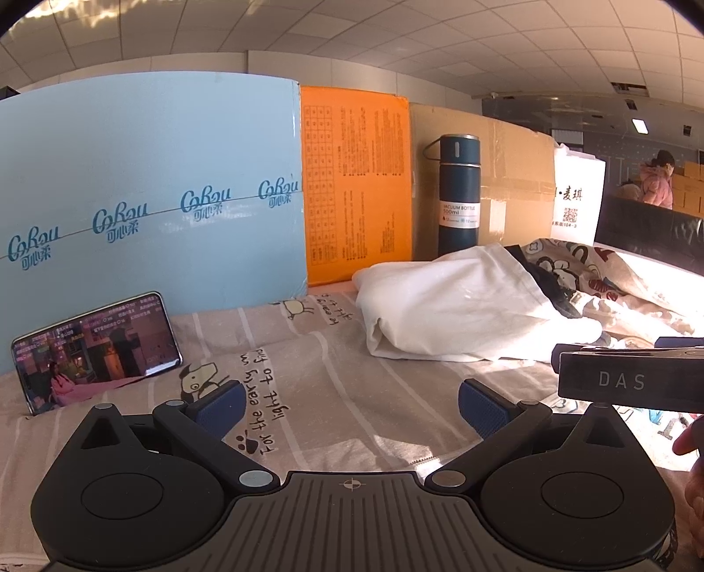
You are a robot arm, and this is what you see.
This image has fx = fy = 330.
quick q: the dark garment at <549, 281> under 20 cm from the cam? Write 1 for yes and 0 for no.
0

How do the folded white garment at <457, 303> and the orange box at <356, 185> compare, which is closer to the camera?
the folded white garment

What's the z-distance of the striped printed sheet at <307, 374> from the camera?
~23 cm

Which lies at a shorter distance from the camera: the rumpled beige cartoon-print cloth at <616, 281> or the dark blue vacuum bottle at <457, 193>?
the rumpled beige cartoon-print cloth

From the camera, how far is the phone at <97, 352>?
~21 cm

how far between pixel <421, 270> and the phone at <97, 352>
~33 cm

Which is at less depth: pixel <102, 273> or pixel <572, 205>?
pixel <102, 273>

